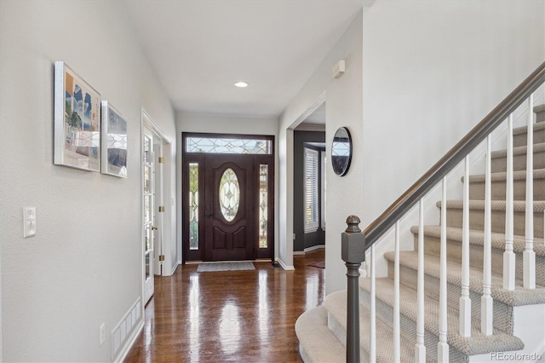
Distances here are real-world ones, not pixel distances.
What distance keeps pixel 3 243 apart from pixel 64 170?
0.50 meters

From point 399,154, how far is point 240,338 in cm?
206

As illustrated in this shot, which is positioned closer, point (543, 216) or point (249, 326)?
point (543, 216)

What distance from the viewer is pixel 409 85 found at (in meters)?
2.47

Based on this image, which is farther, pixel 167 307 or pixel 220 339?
pixel 167 307

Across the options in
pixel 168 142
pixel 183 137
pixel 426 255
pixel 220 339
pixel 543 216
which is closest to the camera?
pixel 543 216

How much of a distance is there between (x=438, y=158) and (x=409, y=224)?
1.96 feet

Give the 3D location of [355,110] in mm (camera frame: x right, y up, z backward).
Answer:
(686, 588, -2500)

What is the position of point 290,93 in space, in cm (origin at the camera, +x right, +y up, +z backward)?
(26, 127, -434)

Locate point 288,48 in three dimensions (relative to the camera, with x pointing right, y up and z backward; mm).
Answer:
(156, 1317, -2988)

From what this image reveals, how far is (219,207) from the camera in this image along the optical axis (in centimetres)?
567

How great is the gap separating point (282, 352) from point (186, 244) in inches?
140

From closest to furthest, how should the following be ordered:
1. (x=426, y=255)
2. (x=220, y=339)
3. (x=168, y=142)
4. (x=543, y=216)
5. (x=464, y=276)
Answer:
(x=464, y=276)
(x=543, y=216)
(x=426, y=255)
(x=220, y=339)
(x=168, y=142)

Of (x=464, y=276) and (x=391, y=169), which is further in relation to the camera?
(x=391, y=169)

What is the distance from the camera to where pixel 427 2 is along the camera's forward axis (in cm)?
249

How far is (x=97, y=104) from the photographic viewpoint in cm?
178

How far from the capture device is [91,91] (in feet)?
5.53

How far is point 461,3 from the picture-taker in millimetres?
2559

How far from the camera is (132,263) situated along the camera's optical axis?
2.62 meters

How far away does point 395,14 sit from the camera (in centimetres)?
242

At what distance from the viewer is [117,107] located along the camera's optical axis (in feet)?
7.19

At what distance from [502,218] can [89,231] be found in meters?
2.52

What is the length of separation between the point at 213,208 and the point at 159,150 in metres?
1.56
